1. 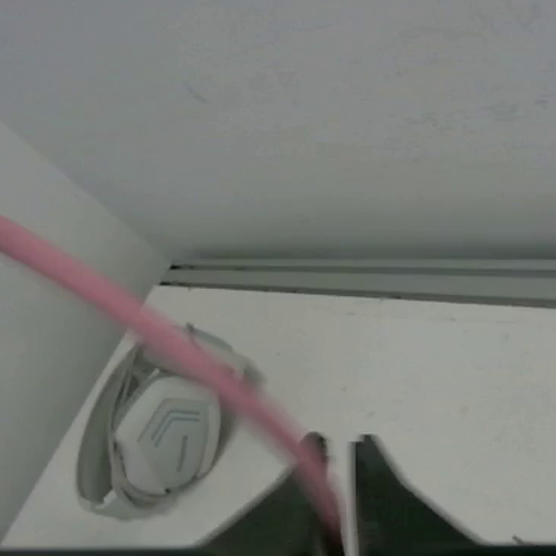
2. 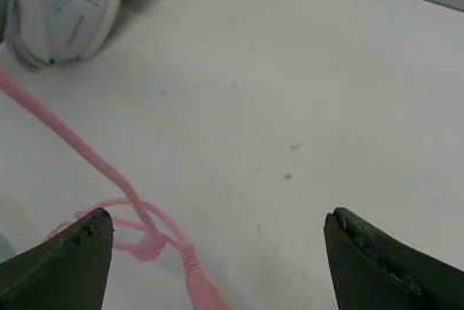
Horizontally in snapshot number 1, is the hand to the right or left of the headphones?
right
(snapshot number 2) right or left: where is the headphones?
left
